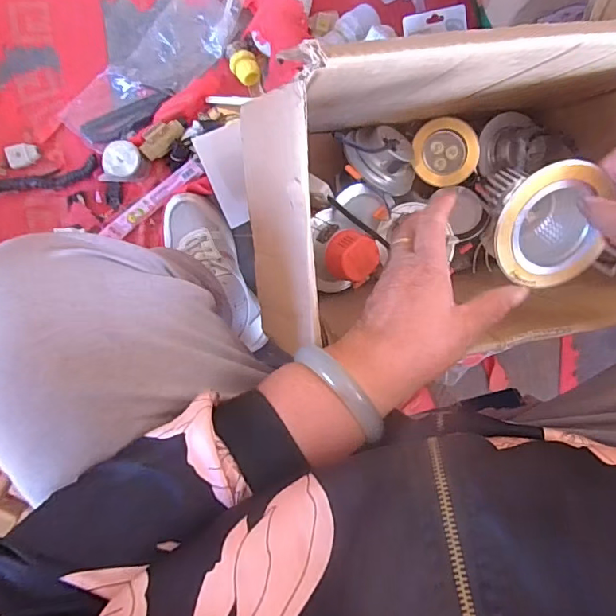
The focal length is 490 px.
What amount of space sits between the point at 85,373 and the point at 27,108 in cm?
59.9

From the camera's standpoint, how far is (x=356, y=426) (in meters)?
0.290

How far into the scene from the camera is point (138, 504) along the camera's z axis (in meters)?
0.271

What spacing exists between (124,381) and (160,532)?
8.6 centimetres

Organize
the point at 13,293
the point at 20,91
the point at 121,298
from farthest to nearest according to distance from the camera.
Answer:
the point at 20,91 > the point at 121,298 > the point at 13,293

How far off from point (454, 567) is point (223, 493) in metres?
0.131

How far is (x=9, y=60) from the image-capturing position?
711mm

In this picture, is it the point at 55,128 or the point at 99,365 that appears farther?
the point at 55,128

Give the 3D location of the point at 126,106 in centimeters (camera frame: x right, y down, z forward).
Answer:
(-25.3, -28.7, 71.7)

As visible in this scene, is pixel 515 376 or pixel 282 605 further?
pixel 515 376

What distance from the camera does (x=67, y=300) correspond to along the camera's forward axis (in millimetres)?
290

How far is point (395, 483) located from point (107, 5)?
2.522 feet

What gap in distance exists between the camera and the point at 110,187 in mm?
724

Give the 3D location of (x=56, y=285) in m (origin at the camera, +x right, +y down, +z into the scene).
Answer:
(-0.138, -0.013, 0.288)

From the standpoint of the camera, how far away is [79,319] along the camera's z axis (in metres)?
0.290

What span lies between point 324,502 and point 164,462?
99 millimetres

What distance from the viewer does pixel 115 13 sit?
709 mm

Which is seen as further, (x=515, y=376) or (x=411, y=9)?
(x=515, y=376)

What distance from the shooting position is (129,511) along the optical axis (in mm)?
269

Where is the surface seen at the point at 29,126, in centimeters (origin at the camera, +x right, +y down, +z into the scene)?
(-38.7, -25.6, 72.6)

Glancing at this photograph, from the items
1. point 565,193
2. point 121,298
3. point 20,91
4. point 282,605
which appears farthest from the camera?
point 20,91

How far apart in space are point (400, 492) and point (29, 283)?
224mm

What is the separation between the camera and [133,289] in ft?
1.070
